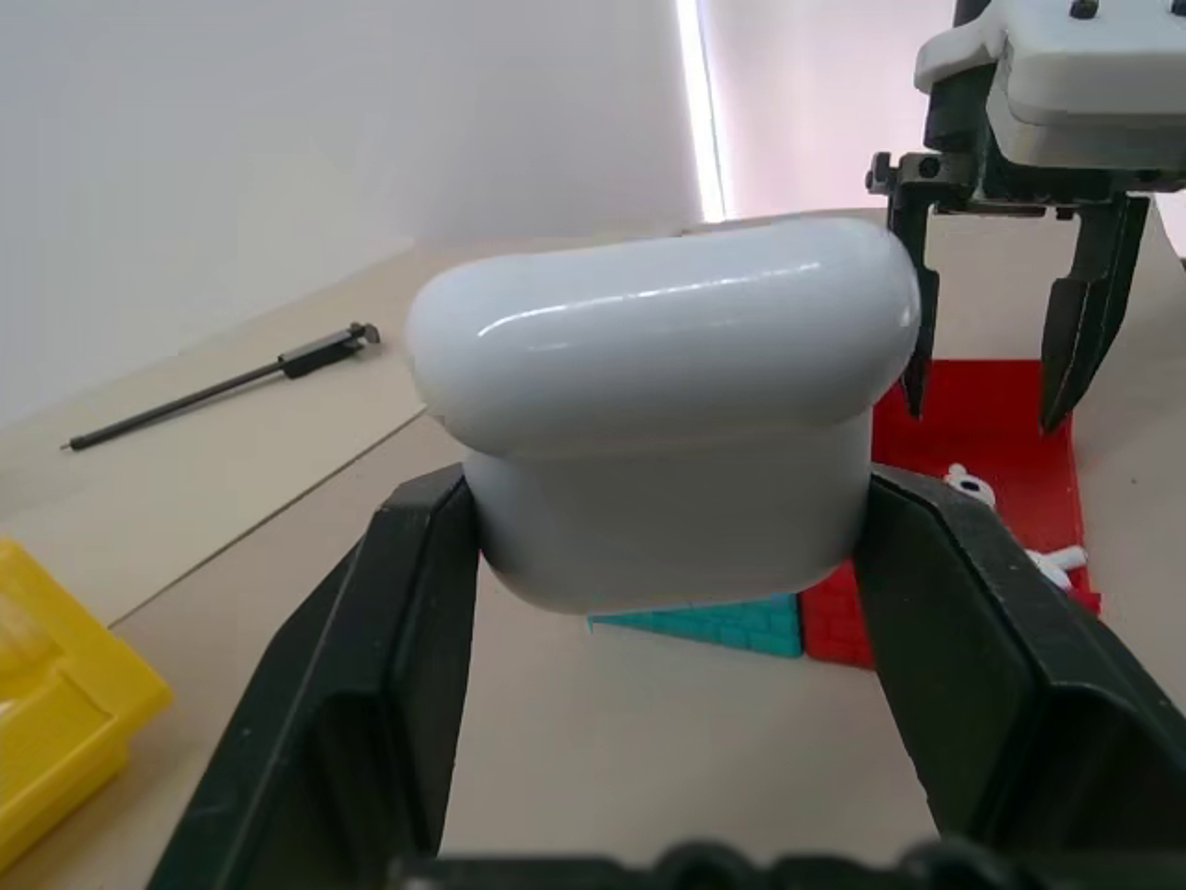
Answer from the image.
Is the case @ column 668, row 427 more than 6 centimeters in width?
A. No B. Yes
A
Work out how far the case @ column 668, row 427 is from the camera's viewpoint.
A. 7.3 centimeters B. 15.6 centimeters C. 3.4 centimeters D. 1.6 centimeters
A
